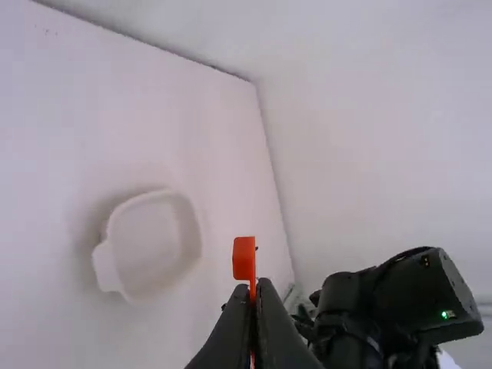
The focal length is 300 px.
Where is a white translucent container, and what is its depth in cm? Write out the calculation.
Location: (151, 246)
Edge pixels: (131, 199), (160, 294)
Apparent size = sqrt((160 - 131)**2 + (294 - 199)**2) = 99 px
True size ~ 14.4 cm
Distance = focal length * true size / apparent size = 300 * 14.4 / 99 = 43.6 cm
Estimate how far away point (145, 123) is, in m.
0.508
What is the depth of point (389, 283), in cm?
24.4
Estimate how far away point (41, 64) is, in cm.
36.1
